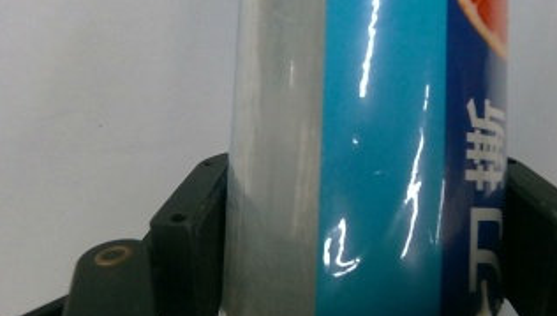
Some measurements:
- Estimate how far the roll seen at x=365, y=156 lies from point x=120, y=251 in the physical scene. [centimetres] No need to be exact. Spell it out.
- four centimetres
- I'd like to know how much farther point x=39, y=267 is than the roll seen at x=365, y=156 from where the camera is. [centimetres] No need to be exact. Spell it out.
- eight centimetres
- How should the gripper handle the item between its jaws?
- Hold it with a gentle but steady grip, so the glossy wrapping isn't crushed and doesn't slip.
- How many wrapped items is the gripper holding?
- The gripper is holding one wrapped item.
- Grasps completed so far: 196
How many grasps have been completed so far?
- So far, 196 grasps have been completed.
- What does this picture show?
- A black gripper holds a shiny package with silvery, bright blue and dark blue bands, white characters and part of a fruit picture, against a plain pale background.
- Is point x=177, y=18 farther from the camera than point x=242, y=278, or is it the other way around?
- point x=177, y=18
